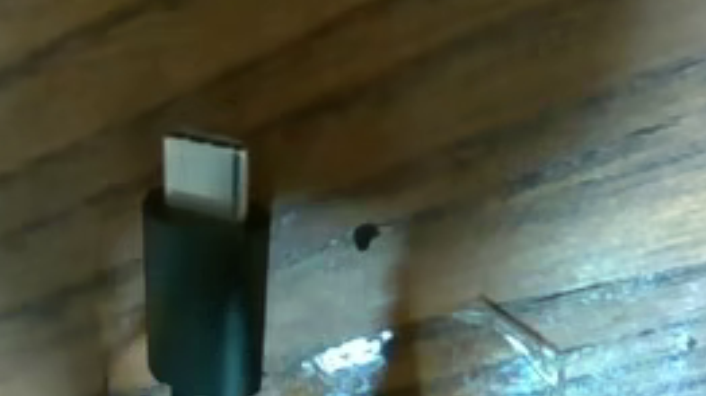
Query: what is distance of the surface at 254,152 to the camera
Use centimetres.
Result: 8.2
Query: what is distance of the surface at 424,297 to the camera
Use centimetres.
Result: 9.0
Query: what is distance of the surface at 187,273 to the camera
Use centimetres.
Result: 8.1
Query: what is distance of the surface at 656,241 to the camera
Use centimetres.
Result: 8.7
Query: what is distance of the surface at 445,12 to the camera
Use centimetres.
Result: 7.5
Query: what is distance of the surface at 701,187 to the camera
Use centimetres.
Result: 8.3
